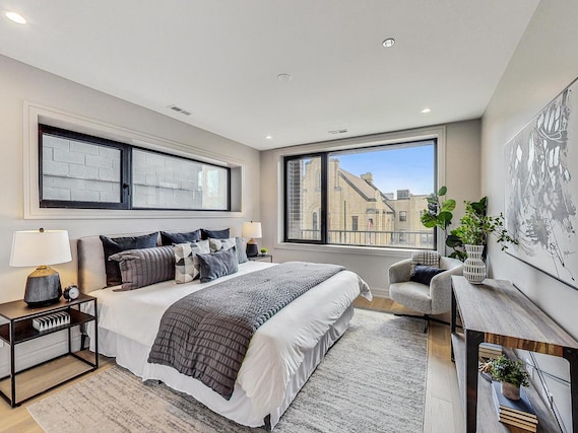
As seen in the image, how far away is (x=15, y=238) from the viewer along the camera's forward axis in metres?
2.06

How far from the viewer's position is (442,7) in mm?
1636

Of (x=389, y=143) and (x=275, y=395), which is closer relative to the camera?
(x=275, y=395)

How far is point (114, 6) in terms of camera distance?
167 cm

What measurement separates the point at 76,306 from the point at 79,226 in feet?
2.52

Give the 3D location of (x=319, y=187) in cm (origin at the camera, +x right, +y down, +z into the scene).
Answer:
(57, -55, 500)

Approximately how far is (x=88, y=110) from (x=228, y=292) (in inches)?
91.1

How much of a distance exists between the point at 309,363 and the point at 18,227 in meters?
2.69

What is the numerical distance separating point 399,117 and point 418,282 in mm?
2125

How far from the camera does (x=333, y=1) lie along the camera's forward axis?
63.2 inches

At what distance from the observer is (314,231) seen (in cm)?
508

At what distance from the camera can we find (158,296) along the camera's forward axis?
2349 mm

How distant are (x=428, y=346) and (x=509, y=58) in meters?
2.69

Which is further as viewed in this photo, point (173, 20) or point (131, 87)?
point (131, 87)

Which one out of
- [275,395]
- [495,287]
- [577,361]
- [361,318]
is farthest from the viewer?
[361,318]

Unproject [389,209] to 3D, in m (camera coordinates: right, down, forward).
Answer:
(1.66, -0.12, 4.43)

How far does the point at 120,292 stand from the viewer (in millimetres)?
2517

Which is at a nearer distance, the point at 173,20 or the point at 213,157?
the point at 173,20

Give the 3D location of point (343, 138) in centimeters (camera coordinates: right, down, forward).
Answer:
(92, -130, 449)

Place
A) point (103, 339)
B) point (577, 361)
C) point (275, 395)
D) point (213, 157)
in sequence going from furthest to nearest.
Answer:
point (213, 157) → point (103, 339) → point (275, 395) → point (577, 361)

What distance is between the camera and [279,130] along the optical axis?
408 centimetres

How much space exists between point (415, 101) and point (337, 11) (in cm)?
174

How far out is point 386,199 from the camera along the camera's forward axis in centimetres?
446
